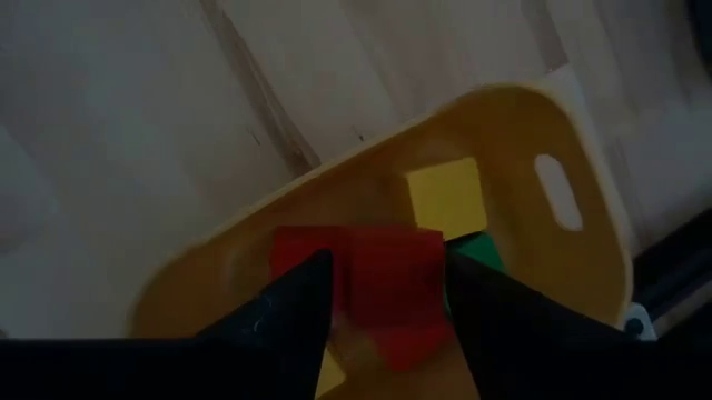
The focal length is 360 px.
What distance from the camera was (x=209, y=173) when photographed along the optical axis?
0.495ft

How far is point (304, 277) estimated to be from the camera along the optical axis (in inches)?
3.32

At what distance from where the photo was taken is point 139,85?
142mm

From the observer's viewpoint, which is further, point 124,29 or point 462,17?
point 462,17

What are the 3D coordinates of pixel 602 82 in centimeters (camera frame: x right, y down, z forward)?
(12.3, -6.2, 18.3)

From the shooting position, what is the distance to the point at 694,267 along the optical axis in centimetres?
18.8

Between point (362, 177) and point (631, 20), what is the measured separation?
161mm

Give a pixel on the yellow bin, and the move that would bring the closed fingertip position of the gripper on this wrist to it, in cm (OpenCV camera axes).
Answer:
[523,145], offset (4.9, -4.0, 2.3)

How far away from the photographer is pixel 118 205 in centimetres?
14.6

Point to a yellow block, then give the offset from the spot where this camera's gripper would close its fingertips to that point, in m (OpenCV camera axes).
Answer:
[447,195], offset (0.023, -0.022, 0.030)

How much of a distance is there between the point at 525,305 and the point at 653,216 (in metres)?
0.18

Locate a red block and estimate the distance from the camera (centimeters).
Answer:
(383, 295), 9.8 centimeters

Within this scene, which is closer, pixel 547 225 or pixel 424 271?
pixel 424 271

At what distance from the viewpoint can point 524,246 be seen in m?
0.16

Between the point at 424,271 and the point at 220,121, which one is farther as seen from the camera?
the point at 220,121

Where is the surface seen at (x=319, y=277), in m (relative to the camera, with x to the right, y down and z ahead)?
(-0.010, 0.018, 0.087)

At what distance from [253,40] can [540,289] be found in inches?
6.30

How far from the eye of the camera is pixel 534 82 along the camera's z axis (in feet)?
0.57

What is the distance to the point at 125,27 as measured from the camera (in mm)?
138

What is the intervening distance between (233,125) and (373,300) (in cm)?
9.7
